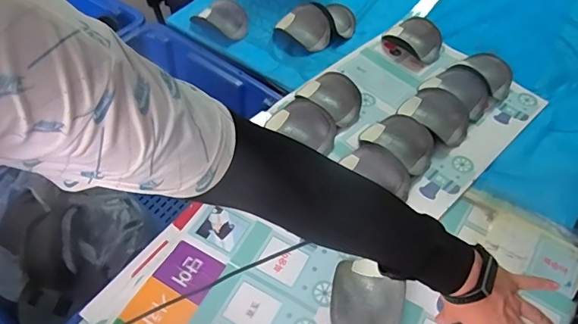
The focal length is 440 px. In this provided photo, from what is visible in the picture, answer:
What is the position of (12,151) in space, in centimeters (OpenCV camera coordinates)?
(-17.8, -0.7, 28.5)

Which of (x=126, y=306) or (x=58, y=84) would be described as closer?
(x=58, y=84)

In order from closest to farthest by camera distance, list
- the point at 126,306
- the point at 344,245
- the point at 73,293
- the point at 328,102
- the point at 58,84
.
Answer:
the point at 58,84, the point at 344,245, the point at 126,306, the point at 73,293, the point at 328,102

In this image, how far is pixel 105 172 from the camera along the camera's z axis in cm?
32.0

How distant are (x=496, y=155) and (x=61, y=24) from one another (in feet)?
2.65

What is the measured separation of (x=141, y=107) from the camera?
0.29m

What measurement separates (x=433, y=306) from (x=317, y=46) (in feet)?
2.09

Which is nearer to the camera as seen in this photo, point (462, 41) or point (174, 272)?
point (174, 272)

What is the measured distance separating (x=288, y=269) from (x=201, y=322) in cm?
15.0

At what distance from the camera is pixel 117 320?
62.9 cm

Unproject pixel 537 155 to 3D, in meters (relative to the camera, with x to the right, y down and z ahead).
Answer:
(0.493, -0.013, 0.876)

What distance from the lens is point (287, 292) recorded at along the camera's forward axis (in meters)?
0.67

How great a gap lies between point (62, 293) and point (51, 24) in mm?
664

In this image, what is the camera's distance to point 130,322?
0.62m

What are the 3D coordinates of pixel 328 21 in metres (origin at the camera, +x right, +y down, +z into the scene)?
(0.092, -0.333, 1.045)

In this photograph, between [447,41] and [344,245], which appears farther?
[447,41]

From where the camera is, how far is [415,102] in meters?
0.92

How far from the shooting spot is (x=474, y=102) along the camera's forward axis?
2.992 feet

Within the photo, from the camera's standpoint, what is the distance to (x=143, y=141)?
0.30 m

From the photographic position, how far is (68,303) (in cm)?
76.8

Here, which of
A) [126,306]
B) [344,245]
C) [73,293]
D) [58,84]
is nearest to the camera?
[58,84]

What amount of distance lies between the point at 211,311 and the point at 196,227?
0.469 ft
